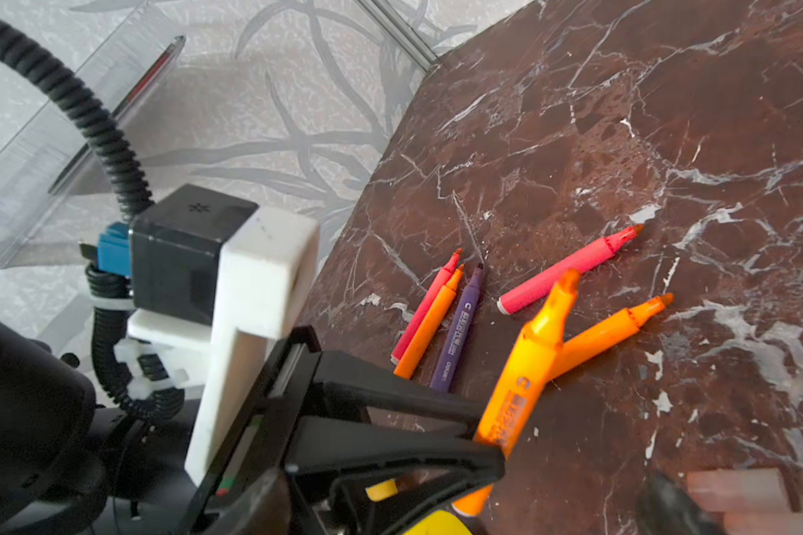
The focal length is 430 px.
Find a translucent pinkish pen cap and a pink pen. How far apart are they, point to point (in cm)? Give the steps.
Translucent pinkish pen cap: at (720, 489), depth ≈ 18.3 cm
Pink pen: at (589, 257), depth ≈ 30.4 cm
Offset across the image ≈ 9.2 cm
Depth offset = 30.4 - 18.3 = 12.1 cm
Straight-line distance = √(offset across the image² + depth offset²) = √(9.2² + 12.1²) = 15.2 cm
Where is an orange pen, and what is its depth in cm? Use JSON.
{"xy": [538, 344], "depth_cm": 14.6}
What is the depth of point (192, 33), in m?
0.655
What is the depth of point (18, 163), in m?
0.479
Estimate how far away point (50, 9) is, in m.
0.560
